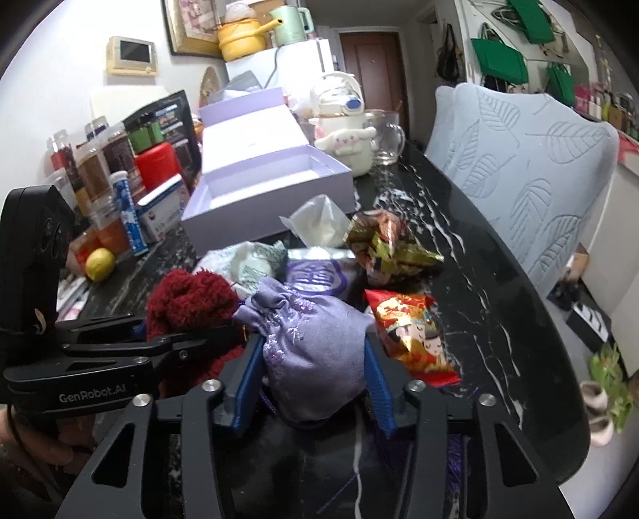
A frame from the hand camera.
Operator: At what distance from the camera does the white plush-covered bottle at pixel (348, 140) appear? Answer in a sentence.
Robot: The white plush-covered bottle at pixel (348, 140) has a depth from the camera of 0.342 meters.
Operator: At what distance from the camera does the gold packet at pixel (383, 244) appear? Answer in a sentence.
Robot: The gold packet at pixel (383, 244) has a depth from the camera of 0.160 meters.
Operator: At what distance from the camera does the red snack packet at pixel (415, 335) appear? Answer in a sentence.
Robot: The red snack packet at pixel (415, 335) has a depth from the camera of 0.122 meters.
